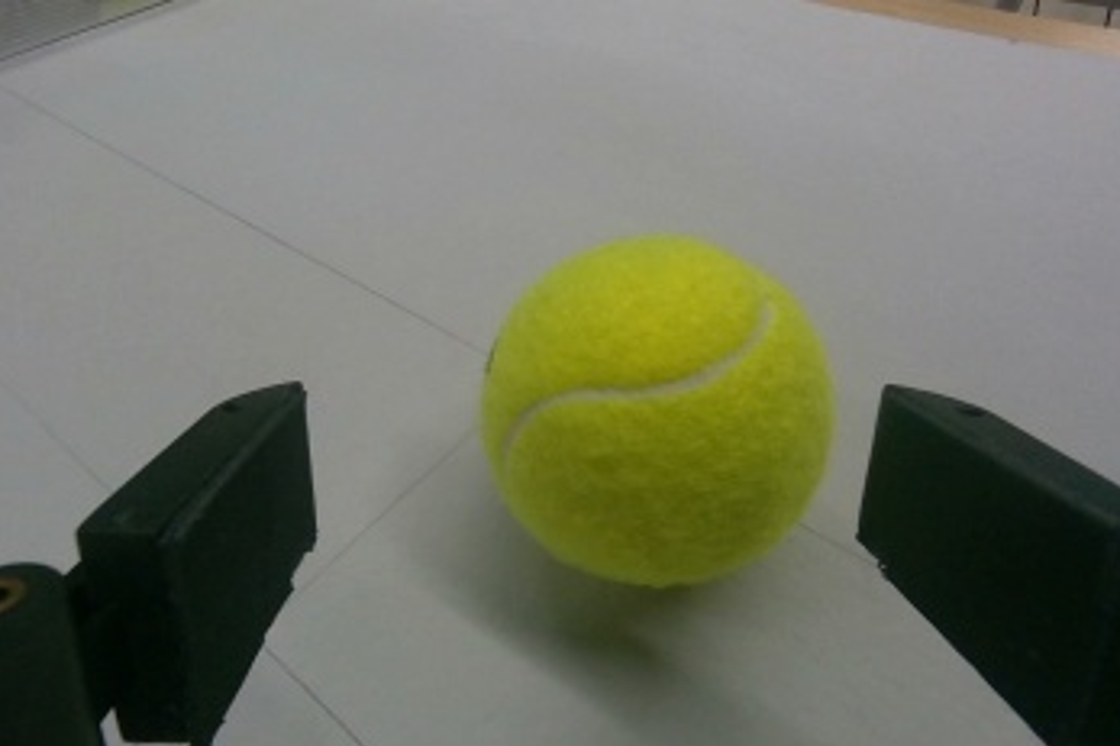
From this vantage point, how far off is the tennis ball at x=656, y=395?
Close to 4.3 inches.
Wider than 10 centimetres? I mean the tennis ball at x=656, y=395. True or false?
false
